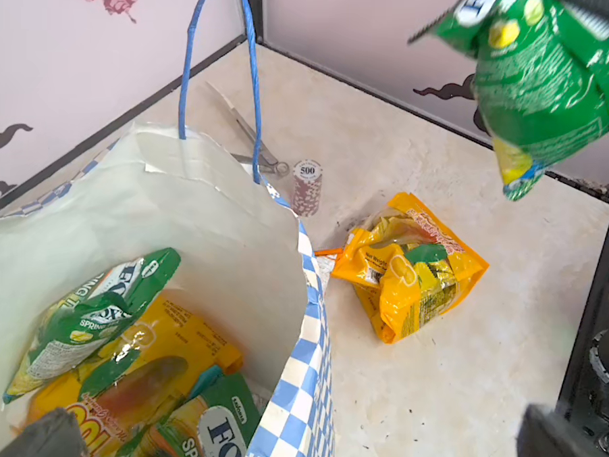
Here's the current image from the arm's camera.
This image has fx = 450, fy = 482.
(1) If the robot visits the labelled green packet at (98, 310) first and then the yellow gummy packet at (404, 259), which way does it travel between them, left or right?
Solution: right
(2) Nudging the yellow gummy packet at (404, 259) so it sits nearer the image's vertical centre line means moving it which way, left or right?
Solution: left
(3) In photo terms, if a rope tied to the labelled green packet at (98, 310) is pulled leftwards, does the labelled green packet at (98, 310) move toward the centre or away from the centre?
Solution: away from the centre
